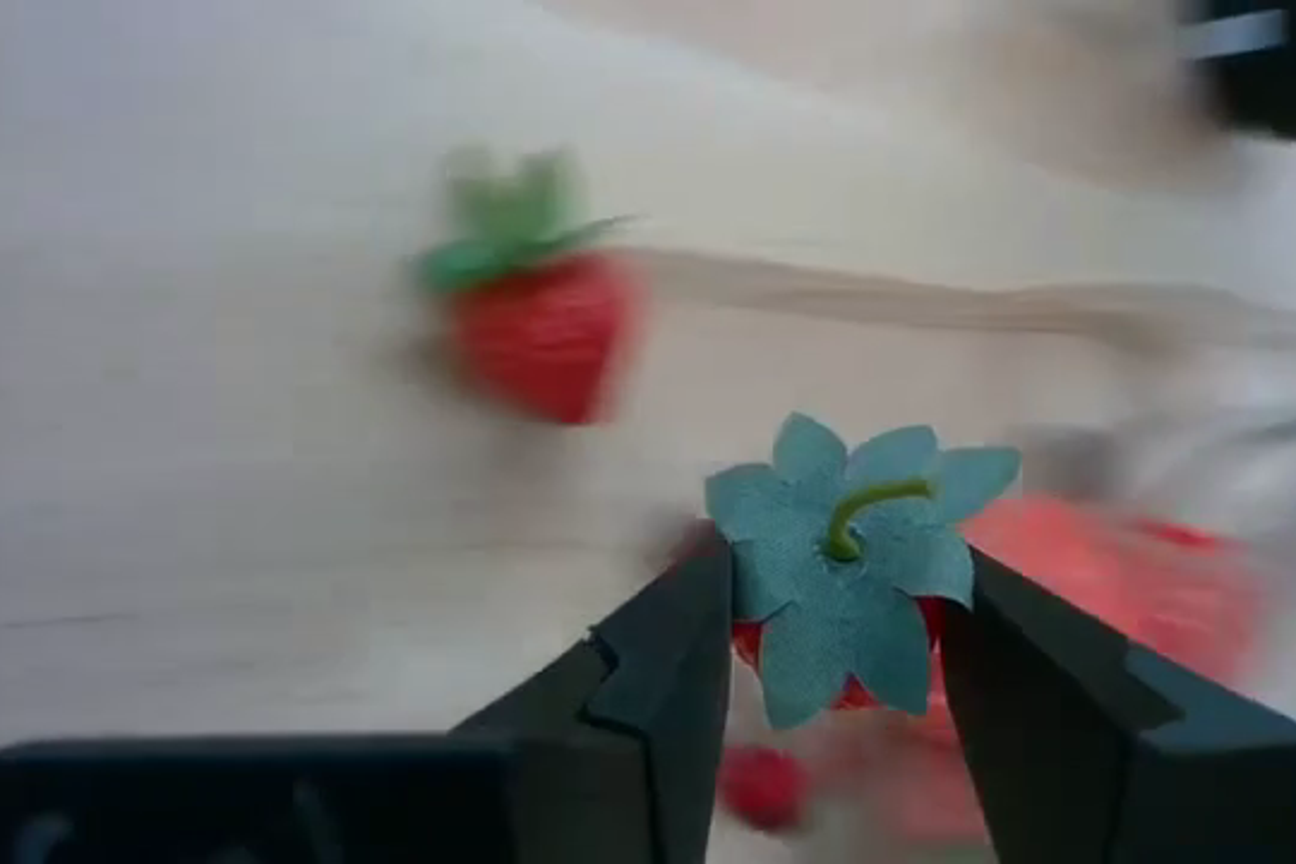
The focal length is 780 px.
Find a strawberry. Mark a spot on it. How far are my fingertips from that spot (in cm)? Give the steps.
Where the fingertips would meet: at (832, 575), depth ≈ 11.0 cm
Strawberry: at (538, 296), depth ≈ 12.9 cm
Ahead = object depth − fingertip depth = 12.9 − 11.0 = 1.9 cm
Right of the fingertips ≈ -4.7 cm
Down from the fingertips ≈ -4.3 cm
Straight-line distance = √(ahead² + right² + down²) = √(1.9² + (-4.7)² + (-4.3)²) = 6.6 cm
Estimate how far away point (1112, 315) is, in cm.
27.8
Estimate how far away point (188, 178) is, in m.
0.123
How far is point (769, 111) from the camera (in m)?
0.189
